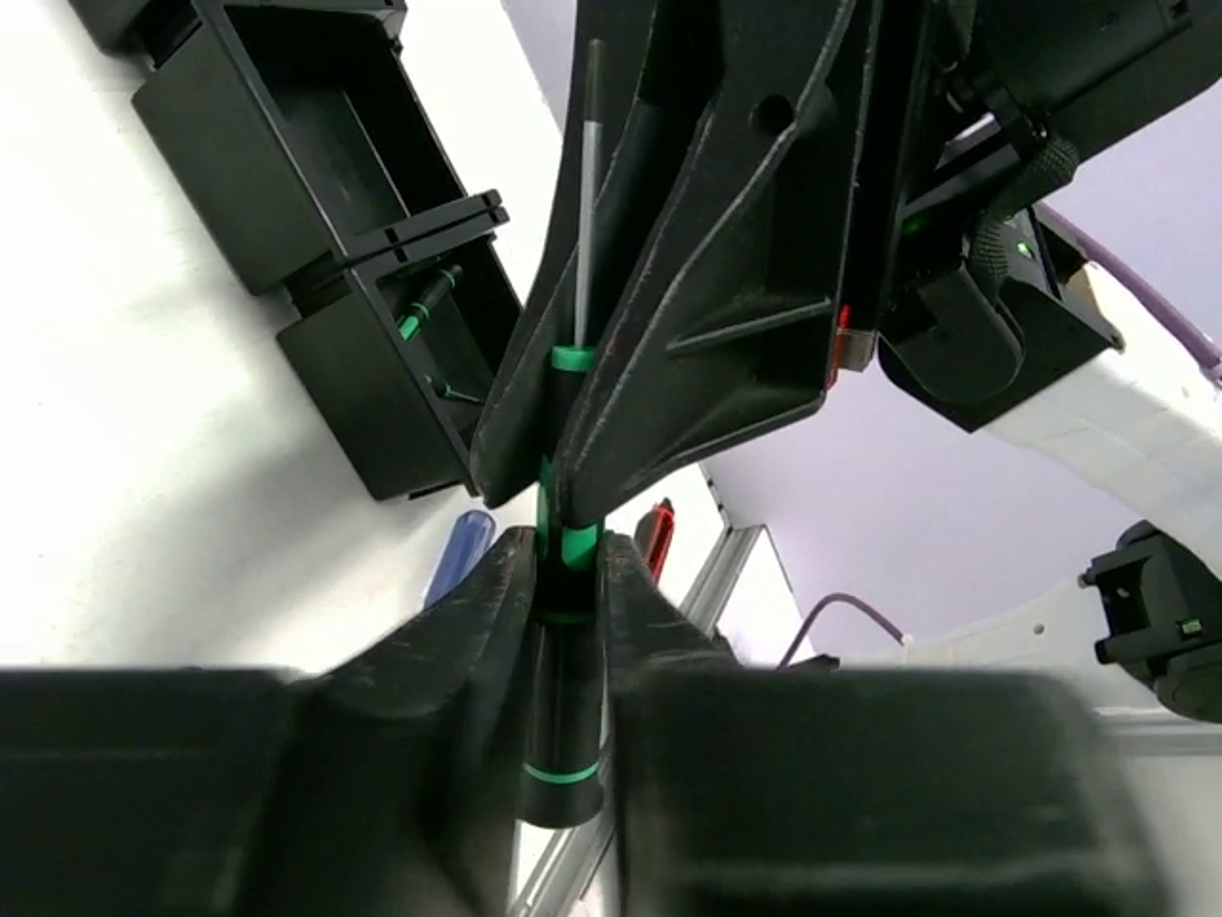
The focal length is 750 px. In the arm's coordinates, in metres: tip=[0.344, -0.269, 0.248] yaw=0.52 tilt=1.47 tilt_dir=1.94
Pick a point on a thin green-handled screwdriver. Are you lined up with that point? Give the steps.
Thin green-handled screwdriver: pixel (568, 736)
Where the gripper would land if lowered straight down: (50, 689)
Error right in the image ≈ 0.006 m
Error up in the image ≈ -0.034 m
Image right, in the arm's axes = (cos(yaw), sin(yaw)) = (cos(0.52), sin(0.52)) = (0.868, 0.497)
Image up, in the arm's axes = (-sin(yaw), cos(yaw)) = (-0.497, 0.868)
Move = error right × image right + error up × image up = 0.006 × (0.868, 0.497) + (-0.034) × (-0.497, 0.868) = (0.022, -0.027) m
New position = tip + move = (0.344, -0.269) + (0.022, -0.027) = (0.366, -0.296) m
Distance to move = √(0.022² + (-0.027)²) = 0.035 m
Lined up (within 0.02 m)? 0.035 ≥ 0.02, so no
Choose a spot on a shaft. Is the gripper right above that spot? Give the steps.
Shaft: pixel (589, 191)
Where the gripper would land if lowered straight down: (50, 689)
Error right in the image ≈ -0.033 m (measured in the arm's xy plane; from this camera angle, the point appears right of the landing spot)
Error up in the image ≈ 0.052 m
Image right, in the arm's axes = (cos(yaw), sin(yaw)) = (cos(0.52), sin(0.52)) = (0.868, 0.497)
Image up, in the arm's axes = (-sin(yaw), cos(yaw)) = (-0.497, 0.868)
Move = error right × image right + error up × image up = -0.033 × (0.868, 0.497) + 0.052 × (-0.497, 0.868) = (-0.054, 0.029) m
New position = tip + move = (0.344, -0.269) + (-0.054, 0.029) = (0.290, -0.240) m
Distance to move = √((-0.054)² + 0.029²) = 0.061 m
Lined up (within 0.02 m)? 0.061 ≥ 0.02, so no
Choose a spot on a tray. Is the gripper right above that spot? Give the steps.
Tray: pixel (230, 134)
Where the gripper would land if lowered straight down: (50, 689)
Error right in the image ≈ -0.028 m (measured in the arm's xy plane; from this camera angle, the point appears right of the landing spot)
Error up in the image ≈ 0.225 m
Image right, in the arm's axes = (cos(yaw), sin(yaw)) = (cos(0.52), sin(0.52)) = (0.868, 0.497)
Image up, in the arm's axes = (-sin(yaw), cos(yaw)) = (-0.497, 0.868)
Move = error right × image right + error up × image up = -0.028 × (0.868, 0.497) + 0.225 × (-0.497, 0.868) = (-0.136, 0.181) m
New position = tip + move = (0.344, -0.269) + (-0.136, 0.181) = (0.208, -0.088) m
Distance to move = √((-0.136)² + 0.181²) = 0.226 m
Lined up (within 0.02 m)? 0.226 ≥ 0.02, so no
